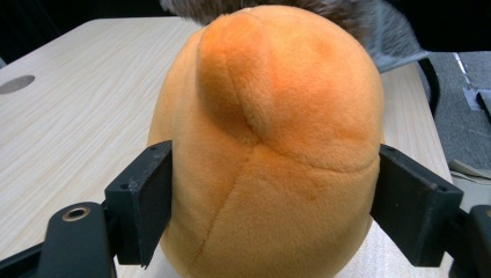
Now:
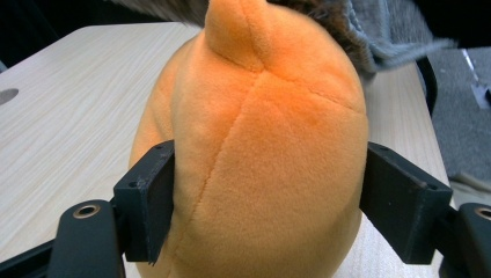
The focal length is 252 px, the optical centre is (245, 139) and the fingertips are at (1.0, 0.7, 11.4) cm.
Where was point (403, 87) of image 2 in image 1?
[404, 85]
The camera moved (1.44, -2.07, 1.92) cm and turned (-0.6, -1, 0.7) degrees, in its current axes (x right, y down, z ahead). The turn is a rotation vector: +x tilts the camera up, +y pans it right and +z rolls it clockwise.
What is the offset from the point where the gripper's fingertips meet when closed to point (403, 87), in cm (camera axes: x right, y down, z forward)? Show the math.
In image 1: (404, 85)
Lens distortion: small
Corrected for the turn = (404, 85) rotated by (0.6, 1, -0.7) degrees = (410, 80)
Parallax in x = 410 - 403 = 7 px, too small to triangulate
Depth by eye ≈ 24.0 cm
Right of the camera ≈ 15.2 cm
Down from the camera ≈ -5.0 cm
From the fingertips = (right, down, depth) - fingertips = (15.2, -5.0, 24.0) - (1.0, 0.7, 11.4) = (14.2, -5.7, 12.6) cm
If I closed now, would that point be between the fingertips? no
